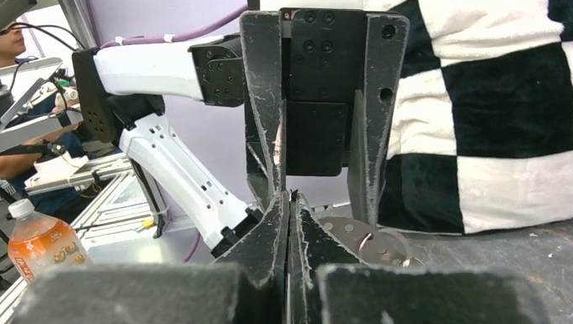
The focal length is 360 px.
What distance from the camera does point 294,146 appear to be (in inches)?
8.85

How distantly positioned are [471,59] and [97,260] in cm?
79.0

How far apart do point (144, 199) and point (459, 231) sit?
30.68 inches

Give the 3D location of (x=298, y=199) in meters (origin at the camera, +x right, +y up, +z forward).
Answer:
(0.005, -0.014, 0.135)

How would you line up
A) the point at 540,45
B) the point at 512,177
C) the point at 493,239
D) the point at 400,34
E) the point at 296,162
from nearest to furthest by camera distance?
the point at 400,34 < the point at 296,162 < the point at 540,45 < the point at 512,177 < the point at 493,239

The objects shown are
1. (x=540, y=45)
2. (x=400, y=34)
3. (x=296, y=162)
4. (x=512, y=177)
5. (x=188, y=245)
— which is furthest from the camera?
(x=188, y=245)

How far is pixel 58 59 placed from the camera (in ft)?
1.67

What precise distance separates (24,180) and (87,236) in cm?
64.0

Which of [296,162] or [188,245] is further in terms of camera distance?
[188,245]

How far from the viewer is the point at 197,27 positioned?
0.67 metres

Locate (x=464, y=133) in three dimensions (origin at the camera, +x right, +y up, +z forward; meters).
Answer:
(0.263, 0.043, 0.526)

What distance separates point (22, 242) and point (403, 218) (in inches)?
24.45

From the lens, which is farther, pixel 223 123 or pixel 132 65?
pixel 223 123

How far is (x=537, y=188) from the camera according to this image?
50.8cm

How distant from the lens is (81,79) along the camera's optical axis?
44.8cm

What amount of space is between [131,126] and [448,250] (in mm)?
498

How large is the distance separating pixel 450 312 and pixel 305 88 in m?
0.18

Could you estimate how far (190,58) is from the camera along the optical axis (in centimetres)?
34.4

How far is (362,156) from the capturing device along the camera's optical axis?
7.04 inches

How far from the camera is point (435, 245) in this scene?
57.3 cm

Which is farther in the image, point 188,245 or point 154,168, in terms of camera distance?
point 188,245

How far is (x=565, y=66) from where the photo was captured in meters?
0.47

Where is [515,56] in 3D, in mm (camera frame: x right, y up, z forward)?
(308, 142, 474)
